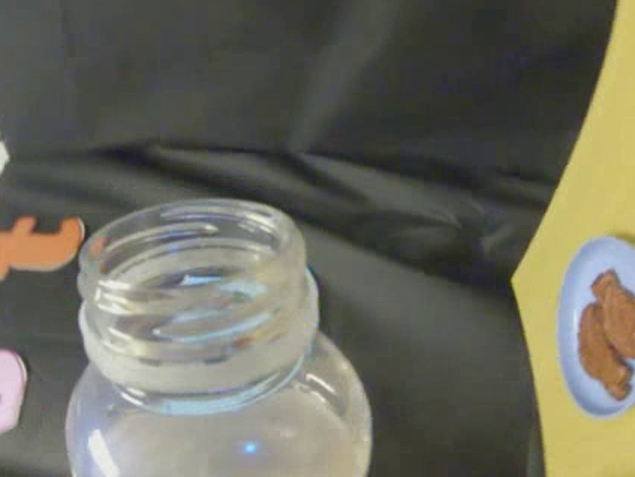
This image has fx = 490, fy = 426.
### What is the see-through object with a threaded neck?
It is a clear jar with no lid on.

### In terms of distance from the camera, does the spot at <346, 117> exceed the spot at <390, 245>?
Yes

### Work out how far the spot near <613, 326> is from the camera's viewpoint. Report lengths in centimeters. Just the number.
40.2

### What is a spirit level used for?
A spirit level is used to check whether a surface is perfectly horizontal or vertical.

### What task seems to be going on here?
It isn't clear from this one photo, but the camera is close to an open, clear jar, so the task may involve it.

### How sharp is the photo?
The photo is rather soft and slightly blurry, with little fine detail.

